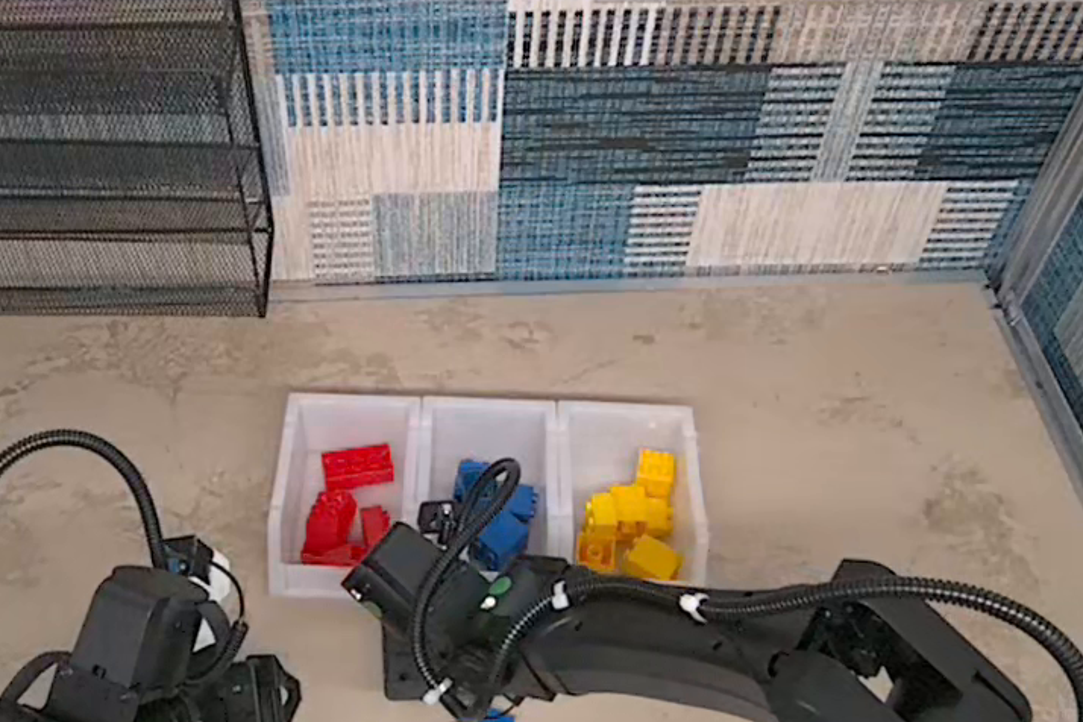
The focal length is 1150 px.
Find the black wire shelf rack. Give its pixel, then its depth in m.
(34, 144), 1.118 m
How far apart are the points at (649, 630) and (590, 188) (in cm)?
66.6
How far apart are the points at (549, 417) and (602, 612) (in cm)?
40.0
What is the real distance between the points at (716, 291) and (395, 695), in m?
0.61
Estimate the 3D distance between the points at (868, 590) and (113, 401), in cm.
79.7
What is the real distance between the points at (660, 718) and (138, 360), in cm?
61.8
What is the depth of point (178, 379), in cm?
116.0
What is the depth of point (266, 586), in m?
0.97
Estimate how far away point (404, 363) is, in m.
1.17
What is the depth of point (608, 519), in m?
0.98
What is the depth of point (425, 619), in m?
0.73
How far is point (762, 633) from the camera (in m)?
0.56
